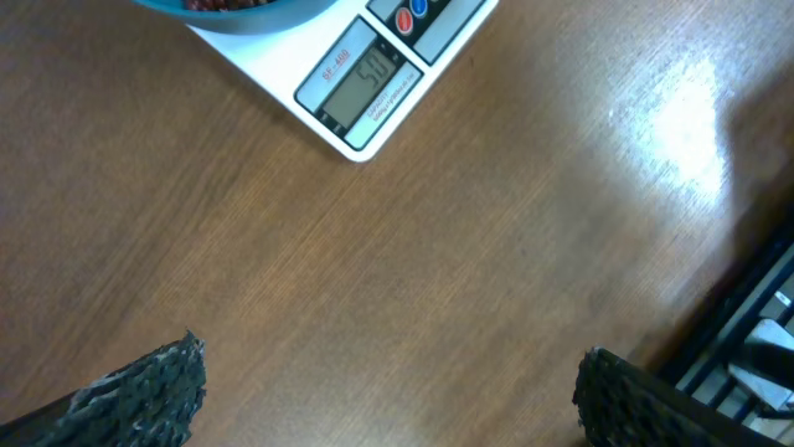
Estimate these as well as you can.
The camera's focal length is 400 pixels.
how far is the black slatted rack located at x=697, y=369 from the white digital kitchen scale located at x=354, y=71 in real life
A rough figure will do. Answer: 31 centimetres
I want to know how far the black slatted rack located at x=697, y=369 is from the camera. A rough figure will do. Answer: 28 centimetres
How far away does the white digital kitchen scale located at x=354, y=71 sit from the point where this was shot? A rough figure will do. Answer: 26 centimetres
